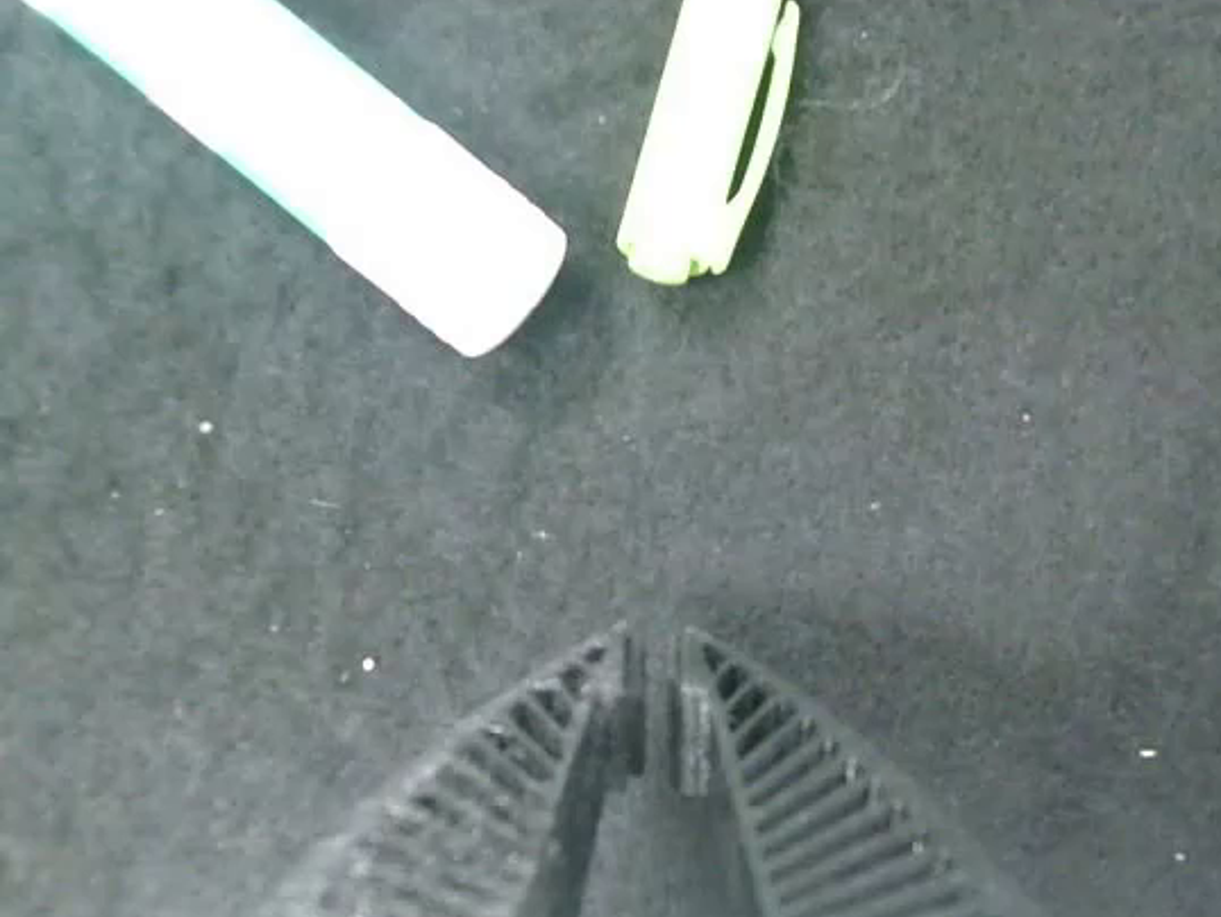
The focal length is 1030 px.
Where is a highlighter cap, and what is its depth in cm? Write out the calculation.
Position in the image: (709, 137)
Opposite edges: (649, 116), (774, 151)
Span in the image = sqrt((774 - 649)^2 + (151 - 116)^2) = 130 px
Physical span ≈ 1.8 cm
Depth = focal length * physical span / span in the image = 1030 * 1.8 / 130 = 14.3 cm
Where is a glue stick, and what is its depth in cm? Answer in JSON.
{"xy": [296, 160], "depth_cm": 13.6}
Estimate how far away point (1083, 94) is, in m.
0.150
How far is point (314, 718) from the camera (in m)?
0.146
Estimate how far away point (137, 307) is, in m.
0.147
